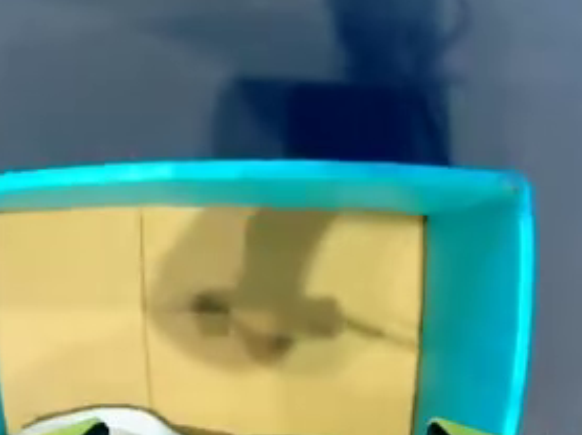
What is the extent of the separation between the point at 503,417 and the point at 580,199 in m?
0.245

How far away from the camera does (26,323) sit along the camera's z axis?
0.308 meters

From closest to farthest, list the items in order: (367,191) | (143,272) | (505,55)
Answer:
(367,191) < (143,272) < (505,55)

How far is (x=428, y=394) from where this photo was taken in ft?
0.986

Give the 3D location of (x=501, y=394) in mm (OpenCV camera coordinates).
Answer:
(112, 90, 201)

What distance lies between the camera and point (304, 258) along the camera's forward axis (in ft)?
1.061

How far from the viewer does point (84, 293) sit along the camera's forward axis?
12.31 inches

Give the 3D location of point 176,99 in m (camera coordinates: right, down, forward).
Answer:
(-0.086, -0.092, 0.325)

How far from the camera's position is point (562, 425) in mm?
336

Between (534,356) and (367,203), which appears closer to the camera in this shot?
(367,203)

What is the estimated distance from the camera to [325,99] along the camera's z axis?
332mm

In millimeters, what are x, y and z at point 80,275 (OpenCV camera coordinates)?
(-162, 42, 313)

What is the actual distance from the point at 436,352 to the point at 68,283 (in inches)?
11.12

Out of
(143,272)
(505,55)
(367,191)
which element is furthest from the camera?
(505,55)

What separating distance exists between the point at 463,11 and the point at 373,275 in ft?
0.807

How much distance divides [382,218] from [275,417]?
0.173m

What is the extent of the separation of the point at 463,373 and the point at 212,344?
0.181 m

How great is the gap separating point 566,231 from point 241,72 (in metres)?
0.307

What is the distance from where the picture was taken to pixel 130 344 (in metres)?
0.313

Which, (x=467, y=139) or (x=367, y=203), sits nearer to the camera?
(x=367, y=203)

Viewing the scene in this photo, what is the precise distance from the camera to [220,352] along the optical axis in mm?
317

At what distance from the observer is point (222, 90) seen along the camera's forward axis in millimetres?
328

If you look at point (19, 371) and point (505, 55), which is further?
point (505, 55)
